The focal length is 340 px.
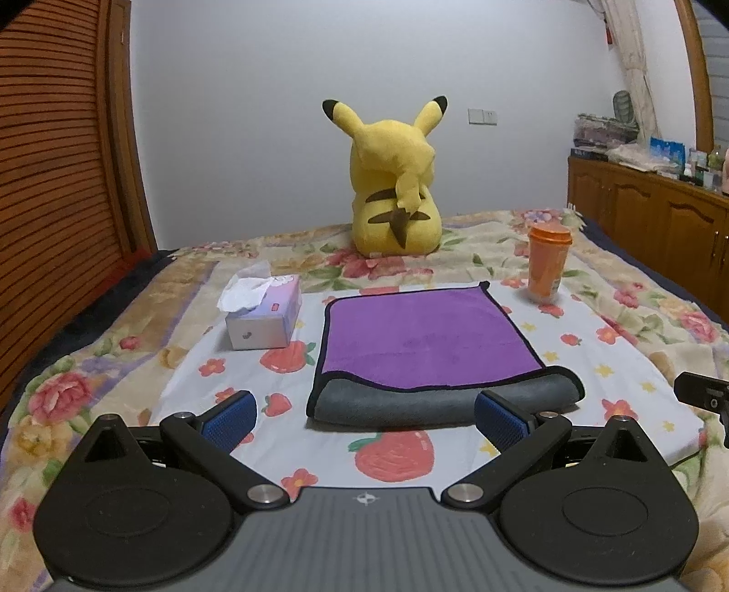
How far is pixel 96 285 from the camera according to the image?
663 mm

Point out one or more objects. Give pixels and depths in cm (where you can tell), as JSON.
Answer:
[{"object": "wooden headboard", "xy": [55, 191]}, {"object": "purple towel", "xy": [419, 337], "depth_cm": 48.7}, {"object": "tissue box", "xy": [267, 314], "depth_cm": 47.0}, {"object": "yellow plush toy", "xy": [394, 182], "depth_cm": 78.9}, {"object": "orange cup", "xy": [547, 262], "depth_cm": 52.1}, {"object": "wooden cabinet", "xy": [656, 214]}]

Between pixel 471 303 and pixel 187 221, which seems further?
pixel 187 221

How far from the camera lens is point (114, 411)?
364 mm

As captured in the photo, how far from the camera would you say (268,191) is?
1.72 m

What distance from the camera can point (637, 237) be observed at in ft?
4.07

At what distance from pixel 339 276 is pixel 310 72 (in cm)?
137.5

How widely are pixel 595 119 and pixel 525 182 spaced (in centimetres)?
62.7

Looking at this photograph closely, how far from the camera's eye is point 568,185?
1.76 meters

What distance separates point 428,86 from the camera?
1.50m

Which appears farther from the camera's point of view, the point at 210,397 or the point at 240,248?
the point at 240,248

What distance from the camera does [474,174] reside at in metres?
1.75

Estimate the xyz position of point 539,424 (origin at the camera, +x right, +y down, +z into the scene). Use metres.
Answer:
(0.055, 0.035, 0.096)

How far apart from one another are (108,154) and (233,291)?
70.0cm

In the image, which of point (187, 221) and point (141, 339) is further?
point (187, 221)

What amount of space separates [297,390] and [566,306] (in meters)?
0.49

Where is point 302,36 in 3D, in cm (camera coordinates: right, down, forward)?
(-35.4, -147.7, 131.3)

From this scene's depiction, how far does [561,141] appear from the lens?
1630mm
